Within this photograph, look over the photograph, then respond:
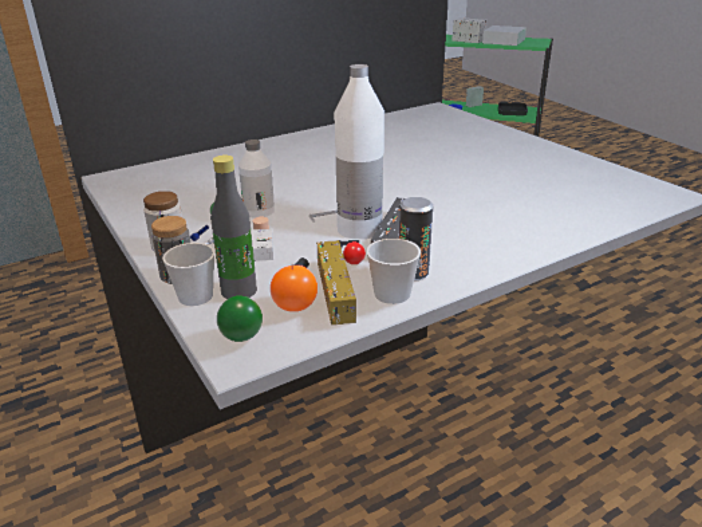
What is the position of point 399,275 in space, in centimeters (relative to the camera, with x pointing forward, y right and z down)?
(93.6, 7.4, 1.8)

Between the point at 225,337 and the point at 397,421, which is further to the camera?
the point at 397,421

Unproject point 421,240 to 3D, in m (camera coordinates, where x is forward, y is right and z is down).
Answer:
(0.989, 0.113, -0.037)

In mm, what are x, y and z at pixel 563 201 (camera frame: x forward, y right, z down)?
(1295, 444, -129)

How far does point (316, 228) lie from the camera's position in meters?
1.202

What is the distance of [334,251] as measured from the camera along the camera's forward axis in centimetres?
103.2

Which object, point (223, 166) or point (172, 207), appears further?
point (172, 207)

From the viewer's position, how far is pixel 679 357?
2.318 m

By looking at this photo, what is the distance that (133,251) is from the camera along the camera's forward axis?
113.1 centimetres

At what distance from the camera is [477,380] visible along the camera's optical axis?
2215 millimetres

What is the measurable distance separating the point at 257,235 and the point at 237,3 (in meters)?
0.691

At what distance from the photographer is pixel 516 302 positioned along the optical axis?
2640 mm

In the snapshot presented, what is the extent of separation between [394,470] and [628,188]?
1.056 meters

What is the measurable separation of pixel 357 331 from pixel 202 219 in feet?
1.629

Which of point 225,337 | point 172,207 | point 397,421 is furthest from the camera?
point 397,421

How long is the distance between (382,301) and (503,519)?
105.4 centimetres

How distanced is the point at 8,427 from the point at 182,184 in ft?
4.019

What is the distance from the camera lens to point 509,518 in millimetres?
1721

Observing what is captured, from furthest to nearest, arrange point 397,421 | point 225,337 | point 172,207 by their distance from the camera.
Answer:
point 397,421 → point 172,207 → point 225,337

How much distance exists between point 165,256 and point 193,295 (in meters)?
0.075

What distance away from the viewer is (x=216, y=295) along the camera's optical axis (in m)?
0.998

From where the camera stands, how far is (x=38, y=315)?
8.480 feet
